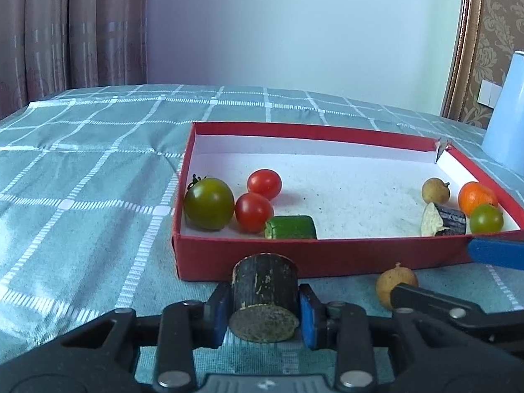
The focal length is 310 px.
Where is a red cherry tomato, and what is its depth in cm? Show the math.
Location: (264, 181)
Endpoints: (249, 176), (280, 189)
Apparent size = √((280 − 249)² + (189 − 176)²) = 34 px
Real size ≈ 2.7 cm
Depth = focal length × real size / apparent size = 310 × 2.7 / 34 = 24.6 cm
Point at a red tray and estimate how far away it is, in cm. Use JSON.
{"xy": [356, 181], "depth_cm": 30.5}
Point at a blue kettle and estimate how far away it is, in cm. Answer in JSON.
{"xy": [518, 138], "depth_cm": 42.7}
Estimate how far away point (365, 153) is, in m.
0.354
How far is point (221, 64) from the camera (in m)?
1.145
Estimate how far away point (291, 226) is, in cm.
18.1
